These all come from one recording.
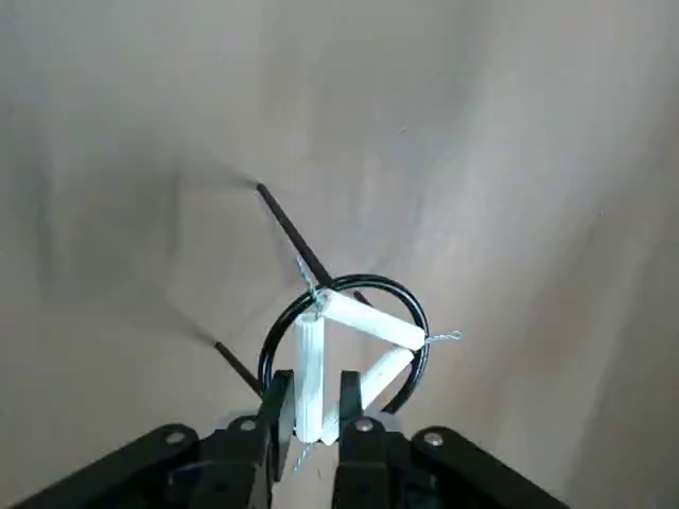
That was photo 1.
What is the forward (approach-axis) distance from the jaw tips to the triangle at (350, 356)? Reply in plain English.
Around 17.8 cm to go.

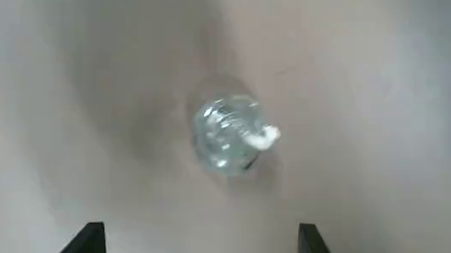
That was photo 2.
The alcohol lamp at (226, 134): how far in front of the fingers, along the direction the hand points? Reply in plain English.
That'd be 20.5 cm.

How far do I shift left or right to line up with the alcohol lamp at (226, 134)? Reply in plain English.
1.0 cm right, roughly.

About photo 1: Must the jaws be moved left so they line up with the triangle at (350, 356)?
No.

